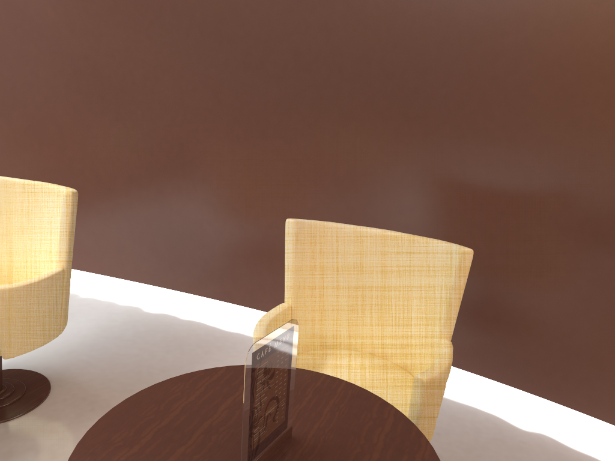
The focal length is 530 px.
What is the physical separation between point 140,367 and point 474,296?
1.82 m

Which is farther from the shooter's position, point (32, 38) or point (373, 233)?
point (32, 38)

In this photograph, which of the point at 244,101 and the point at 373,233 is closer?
the point at 373,233

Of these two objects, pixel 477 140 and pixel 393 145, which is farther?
pixel 393 145

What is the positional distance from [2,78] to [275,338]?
11.5 feet

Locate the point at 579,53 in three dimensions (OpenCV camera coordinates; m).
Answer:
(1.18, -0.77, 2.31)

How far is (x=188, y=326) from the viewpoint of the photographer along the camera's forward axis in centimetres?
339

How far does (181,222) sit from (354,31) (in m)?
1.64

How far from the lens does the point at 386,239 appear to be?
85.2 inches

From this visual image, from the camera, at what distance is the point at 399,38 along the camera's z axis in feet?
8.89

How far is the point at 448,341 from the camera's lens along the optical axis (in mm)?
1928

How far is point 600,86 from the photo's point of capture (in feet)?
7.50

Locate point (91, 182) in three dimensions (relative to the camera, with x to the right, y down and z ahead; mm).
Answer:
(-1499, -336, 3698)

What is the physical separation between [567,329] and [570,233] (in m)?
0.47

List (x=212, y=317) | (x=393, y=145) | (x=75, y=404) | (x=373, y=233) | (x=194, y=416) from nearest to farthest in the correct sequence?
(x=194, y=416), (x=373, y=233), (x=75, y=404), (x=393, y=145), (x=212, y=317)

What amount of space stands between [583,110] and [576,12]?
1.37 feet

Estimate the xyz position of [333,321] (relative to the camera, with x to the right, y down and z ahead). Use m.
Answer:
(0.11, 0.38, 2.25)

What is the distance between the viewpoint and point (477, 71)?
2555 millimetres

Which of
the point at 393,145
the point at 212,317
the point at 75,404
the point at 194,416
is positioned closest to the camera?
the point at 194,416

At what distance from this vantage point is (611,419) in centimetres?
249

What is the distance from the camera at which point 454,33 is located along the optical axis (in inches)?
101

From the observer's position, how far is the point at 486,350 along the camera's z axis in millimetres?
2797

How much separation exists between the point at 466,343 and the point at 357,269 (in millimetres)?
1010
